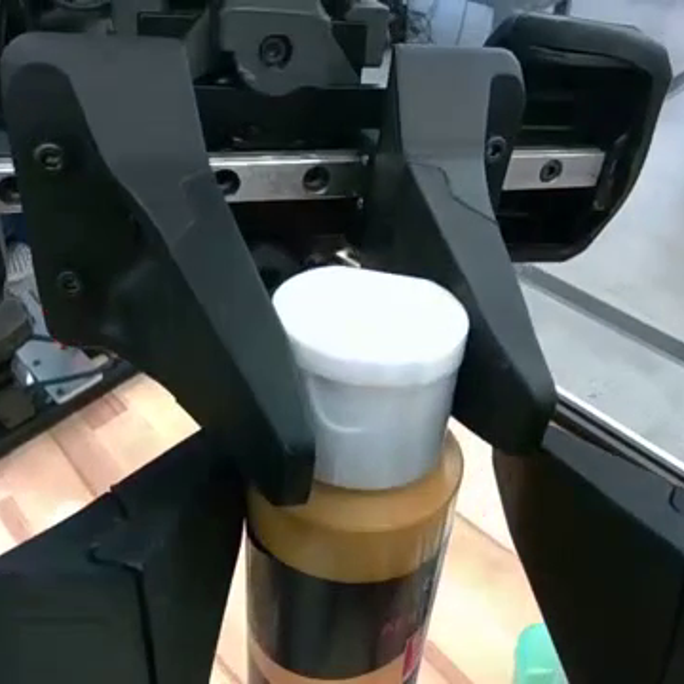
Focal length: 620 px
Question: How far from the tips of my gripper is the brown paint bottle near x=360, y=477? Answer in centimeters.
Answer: 3.0

